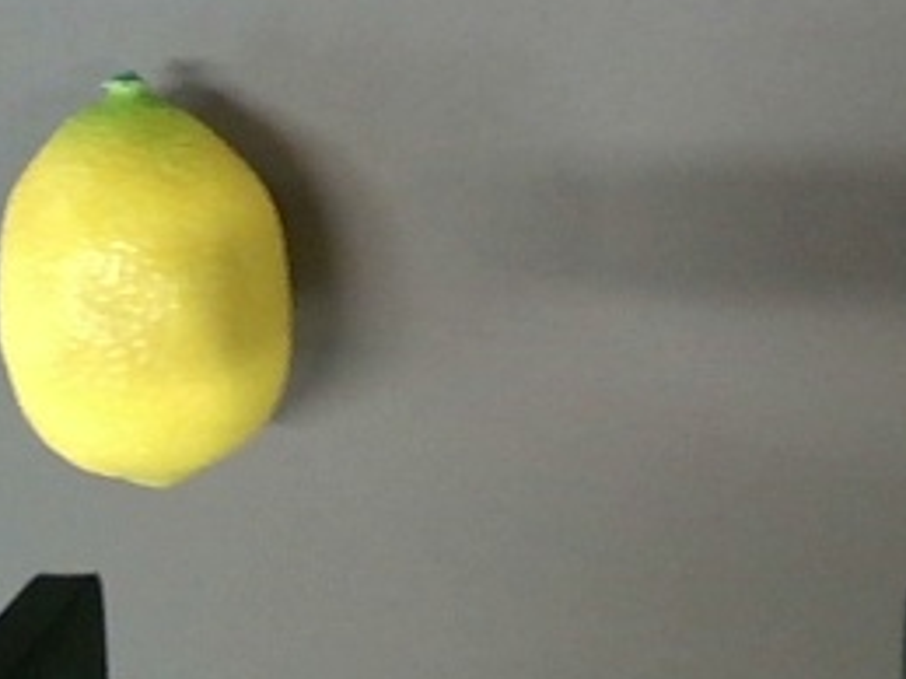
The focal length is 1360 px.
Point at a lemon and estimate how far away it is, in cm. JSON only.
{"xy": [141, 239], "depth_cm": 28.1}
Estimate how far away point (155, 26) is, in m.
0.319
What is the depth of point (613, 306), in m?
0.321
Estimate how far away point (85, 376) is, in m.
0.281
